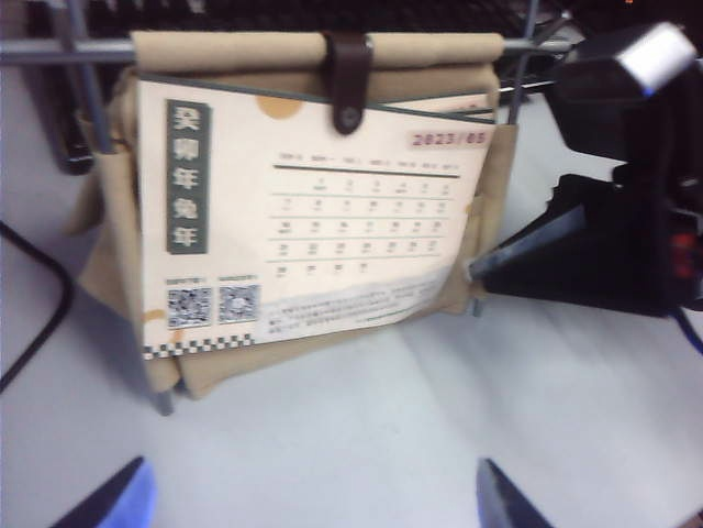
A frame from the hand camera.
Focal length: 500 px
depth margin the spot at pixel (305, 337) over the spot at pixel (605, 259): 35 millimetres.
3D distance between the spot at pixel (141, 166) and the spot at pixel (605, 259): 197 millimetres.
farther one between the spot at pixel (334, 155) and the spot at pixel (141, 166): The spot at pixel (334, 155).
the spot at pixel (275, 301) observed depth: 231 millimetres.
direct distance the spot at pixel (334, 155)–the spot at pixel (680, 200): 141 millimetres.
the spot at pixel (240, 508) range from camera: 219 millimetres.
range the spot at pixel (240, 508) to the spot at pixel (305, 337): 84 millimetres.
distance from camera to the spot at pixel (680, 200): 201 millimetres.
